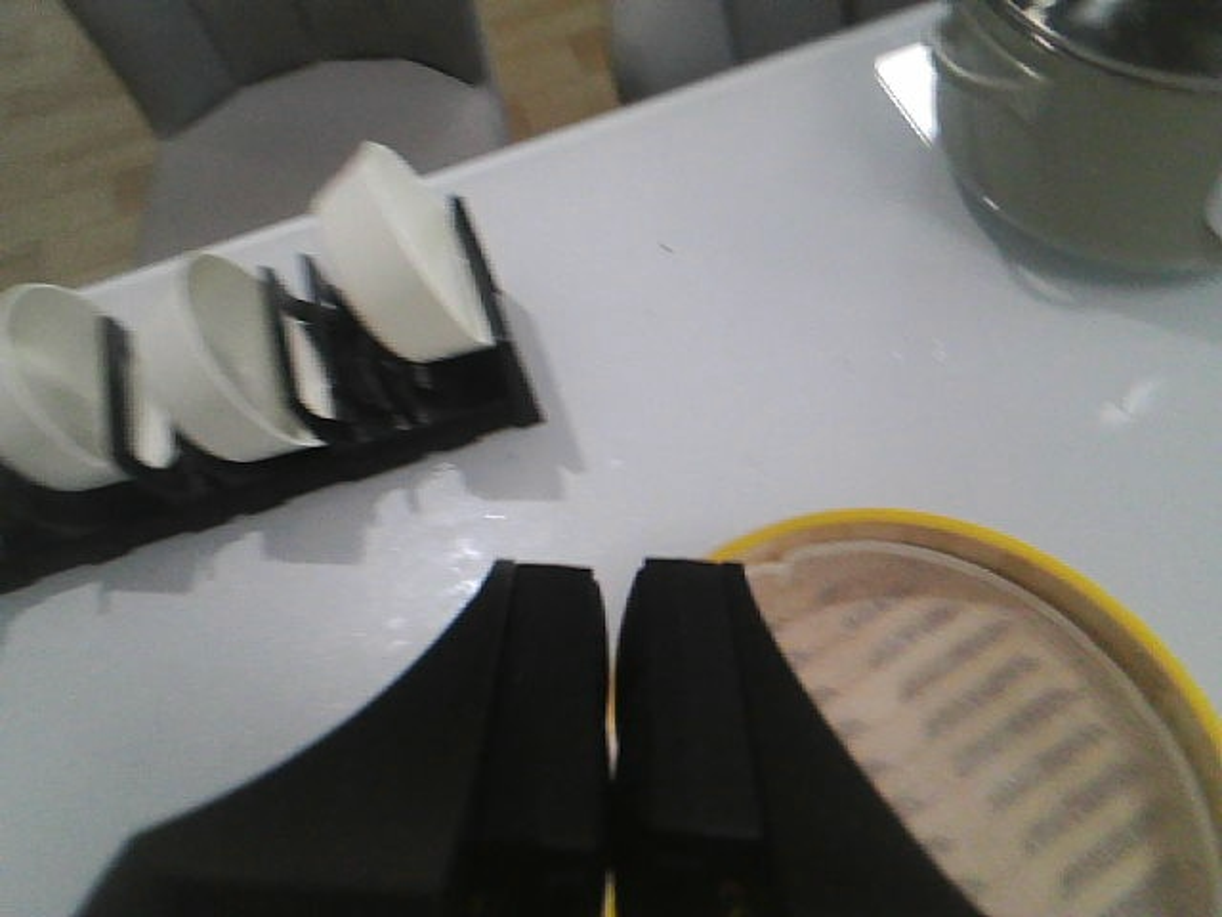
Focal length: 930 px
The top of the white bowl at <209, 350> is 13 centimetres above the work surface.
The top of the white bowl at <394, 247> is 16 centimetres above the work surface.
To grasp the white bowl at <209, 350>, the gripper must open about 7 centimetres.
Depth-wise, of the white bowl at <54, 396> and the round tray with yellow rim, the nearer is the round tray with yellow rim.
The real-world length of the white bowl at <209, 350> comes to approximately 10 centimetres.
